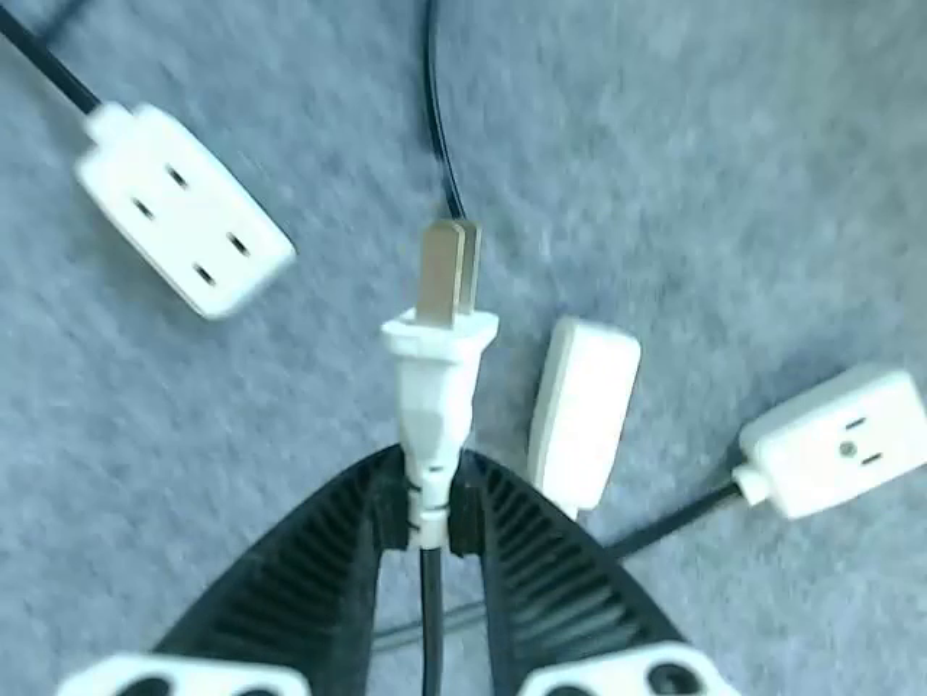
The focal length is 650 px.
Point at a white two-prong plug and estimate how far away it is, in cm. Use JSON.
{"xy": [435, 379], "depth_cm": 11.1}
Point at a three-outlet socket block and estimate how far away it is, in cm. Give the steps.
Location: (186, 209)
Opposite edges: (92, 112), (255, 289)
Span in the image = √((255 - 92)² + (289 - 112)²) = 241 px
Real span ≈ 6.1 cm
Depth = focal length × real span / span in the image = 650 × 6.1 / 241 = 16.5 cm
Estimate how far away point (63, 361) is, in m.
0.190
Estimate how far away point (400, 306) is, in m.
0.198
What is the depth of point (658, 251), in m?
0.204
